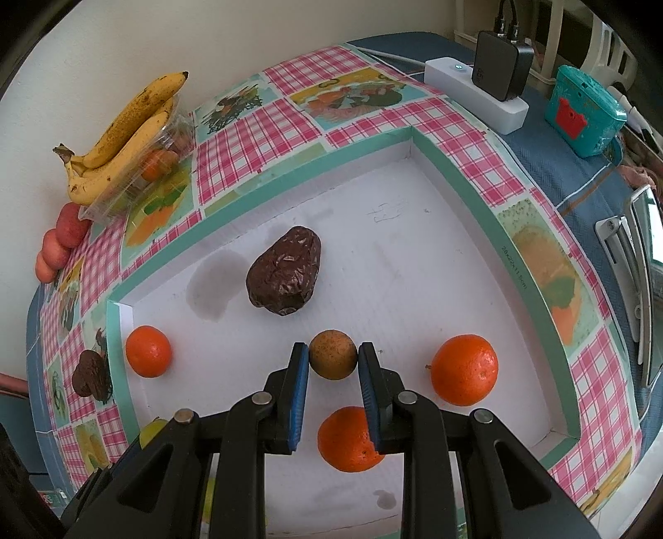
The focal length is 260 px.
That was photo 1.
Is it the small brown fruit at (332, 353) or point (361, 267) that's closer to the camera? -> That's the small brown fruit at (332, 353).
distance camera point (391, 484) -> Estimated at 11.4cm.
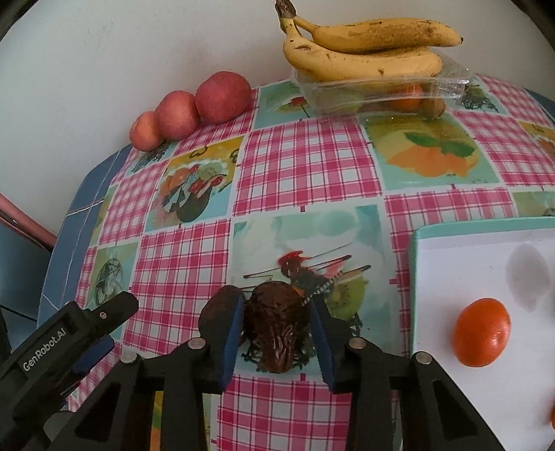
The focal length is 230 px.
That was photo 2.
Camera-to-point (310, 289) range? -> Close to 14.7cm.
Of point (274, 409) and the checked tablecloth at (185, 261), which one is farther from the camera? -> That's the checked tablecloth at (185, 261).
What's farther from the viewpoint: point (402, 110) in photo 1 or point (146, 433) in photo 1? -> My answer is point (402, 110) in photo 1.
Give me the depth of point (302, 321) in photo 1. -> 15.3cm from the camera.
